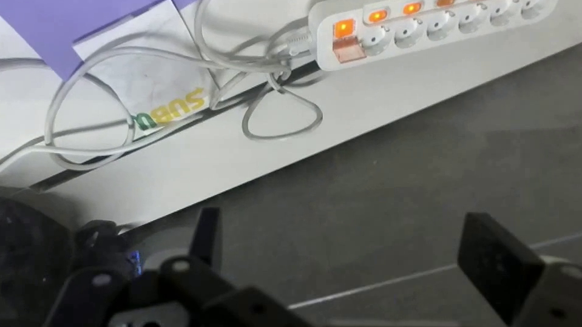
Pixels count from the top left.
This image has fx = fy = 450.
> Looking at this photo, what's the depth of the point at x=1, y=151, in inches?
22 in.
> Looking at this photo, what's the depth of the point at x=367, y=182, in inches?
28 in.
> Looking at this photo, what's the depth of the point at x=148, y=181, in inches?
27 in.
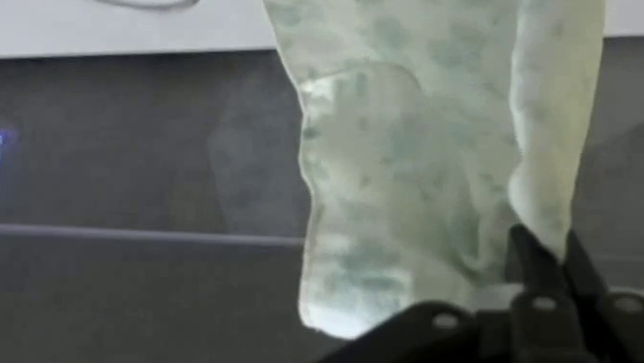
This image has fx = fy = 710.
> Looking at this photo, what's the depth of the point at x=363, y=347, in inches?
4 in.
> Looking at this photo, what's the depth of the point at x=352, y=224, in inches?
7 in.
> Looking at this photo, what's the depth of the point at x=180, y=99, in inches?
30 in.
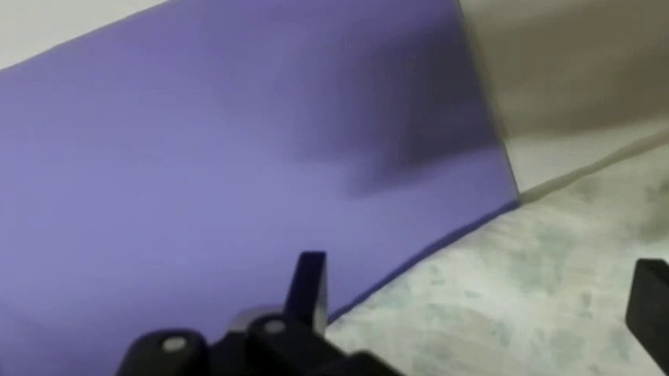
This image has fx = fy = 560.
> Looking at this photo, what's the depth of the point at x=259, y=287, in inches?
9 in.
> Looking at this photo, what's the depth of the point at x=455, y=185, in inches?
8 in.
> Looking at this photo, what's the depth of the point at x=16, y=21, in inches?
8 in.
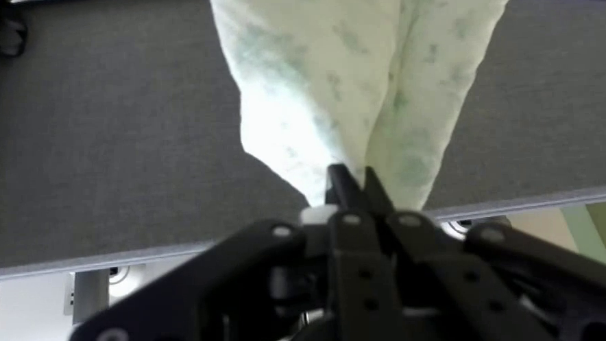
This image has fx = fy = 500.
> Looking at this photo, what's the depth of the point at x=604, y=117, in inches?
26 in.
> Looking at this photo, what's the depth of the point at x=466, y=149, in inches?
25 in.
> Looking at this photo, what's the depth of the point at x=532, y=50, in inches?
28 in.
